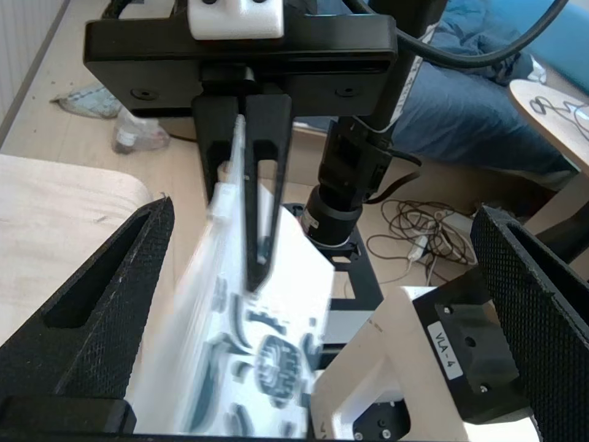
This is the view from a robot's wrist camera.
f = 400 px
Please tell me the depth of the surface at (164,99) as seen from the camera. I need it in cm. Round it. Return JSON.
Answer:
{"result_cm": 21}
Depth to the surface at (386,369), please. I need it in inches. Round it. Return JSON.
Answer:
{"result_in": 13}
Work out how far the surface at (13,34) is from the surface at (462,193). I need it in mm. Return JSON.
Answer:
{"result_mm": 1968}
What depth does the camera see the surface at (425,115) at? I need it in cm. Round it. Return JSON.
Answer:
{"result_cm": 155}
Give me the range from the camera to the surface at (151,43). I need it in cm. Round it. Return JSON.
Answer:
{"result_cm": 18}
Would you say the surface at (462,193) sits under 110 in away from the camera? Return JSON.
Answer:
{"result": true}
